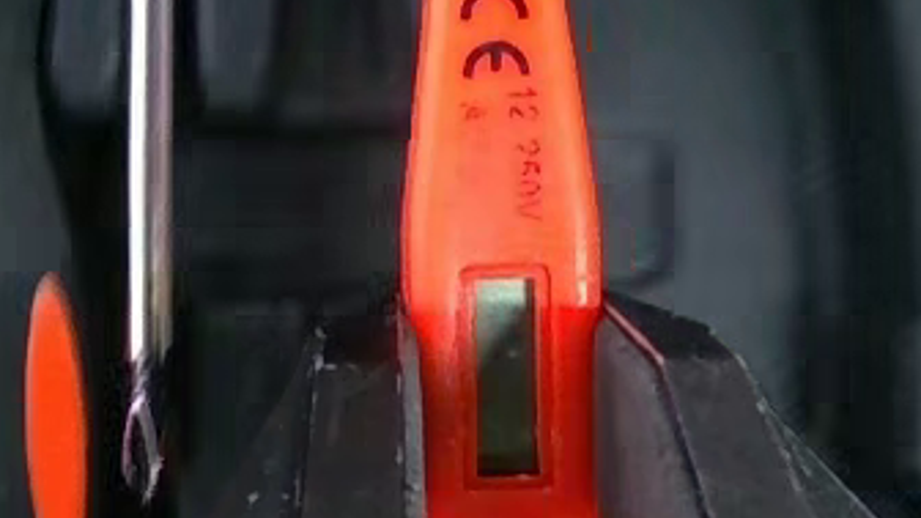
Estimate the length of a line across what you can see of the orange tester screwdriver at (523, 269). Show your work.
True size: about 1.7 cm
Edge pixels: (401, 271), (601, 268)
Size in the image = sqrt((601 - 401)^2 + (271 - 268)^2) = 200 px
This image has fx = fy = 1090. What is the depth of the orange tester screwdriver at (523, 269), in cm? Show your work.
Distance = focal length * true size / size in the image = 1090 * 1.7 / 200 = 9.3 cm
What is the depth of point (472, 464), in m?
0.091
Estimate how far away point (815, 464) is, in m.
0.071
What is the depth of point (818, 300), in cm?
13.2
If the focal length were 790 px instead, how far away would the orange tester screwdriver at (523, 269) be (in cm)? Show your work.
Distance = focal length * true size / size in the image = 790 * 1.7 / 200 = 6.7 cm
